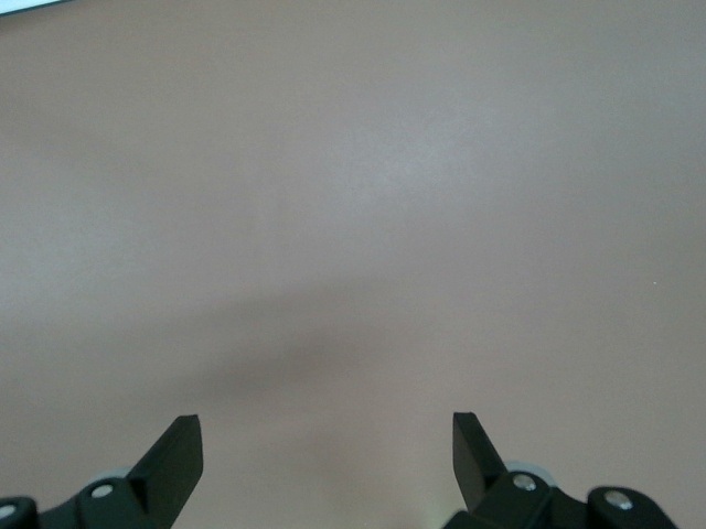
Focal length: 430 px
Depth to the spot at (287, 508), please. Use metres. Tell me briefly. From the lens, the spot at (287, 508) is about 0.696 m away.
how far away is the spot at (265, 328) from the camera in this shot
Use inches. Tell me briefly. The camera sees the spot at (265, 328) at a depth of 26.0 in.
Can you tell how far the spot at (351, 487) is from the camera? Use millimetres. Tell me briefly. The spot at (351, 487) sits 691 mm from the camera.
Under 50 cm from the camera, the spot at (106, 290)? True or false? false
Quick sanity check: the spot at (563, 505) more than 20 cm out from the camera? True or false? false
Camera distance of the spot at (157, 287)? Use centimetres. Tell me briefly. From where the picture was taken, the spot at (157, 287) is about 65.5 cm away.
